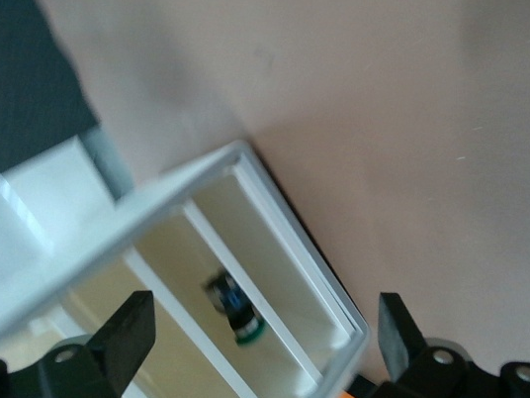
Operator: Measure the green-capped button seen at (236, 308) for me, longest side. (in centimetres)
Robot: around 7.9 cm
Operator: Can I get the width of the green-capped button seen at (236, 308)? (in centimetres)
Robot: It measures about 3.1 cm.
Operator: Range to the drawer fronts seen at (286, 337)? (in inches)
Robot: Its depth is about 16.0 in.
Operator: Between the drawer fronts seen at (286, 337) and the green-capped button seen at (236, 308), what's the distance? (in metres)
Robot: approx 0.061 m
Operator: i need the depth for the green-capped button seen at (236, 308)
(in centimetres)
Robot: It's roughly 40.3 cm from the lens.
